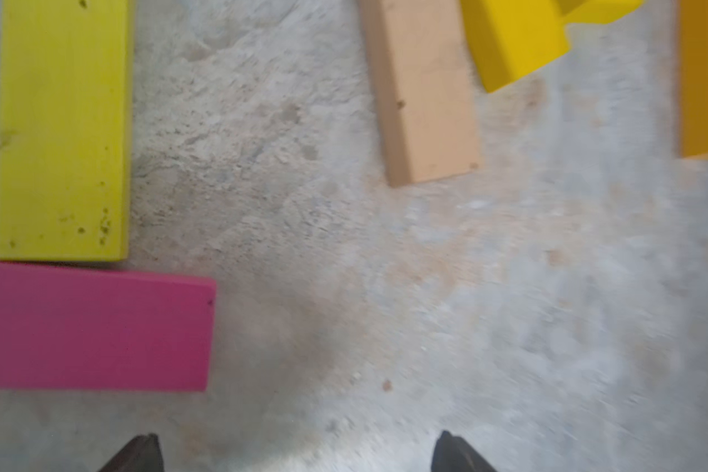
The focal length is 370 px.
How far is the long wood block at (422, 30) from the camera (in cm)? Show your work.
Actual size ≈ 3.1 cm
Edge pixels: (364, 40), (461, 24)
Size in pixels = √((461 - 364)² + (40 - 24)²) = 98 px
Distance = focal length × actual size / size in pixels = 370 × 3.1 / 98 = 11.7 cm
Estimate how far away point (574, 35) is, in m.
0.147
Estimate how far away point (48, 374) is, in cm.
8.9
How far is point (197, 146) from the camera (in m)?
0.109
